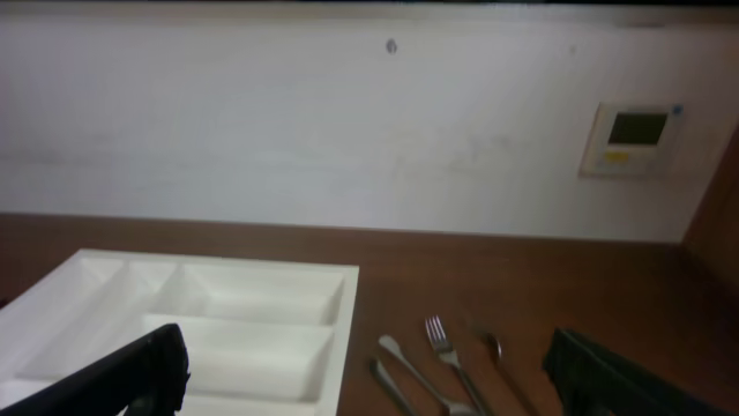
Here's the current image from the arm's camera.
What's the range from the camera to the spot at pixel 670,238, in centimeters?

about 70.5 centimeters

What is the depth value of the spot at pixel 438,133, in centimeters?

about 64.1 centimeters

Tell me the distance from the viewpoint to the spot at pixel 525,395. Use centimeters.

about 42.3 centimeters

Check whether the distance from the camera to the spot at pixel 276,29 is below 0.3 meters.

no

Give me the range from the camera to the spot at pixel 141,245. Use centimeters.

about 69.2 centimeters

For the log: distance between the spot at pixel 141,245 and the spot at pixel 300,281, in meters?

about 0.357 meters

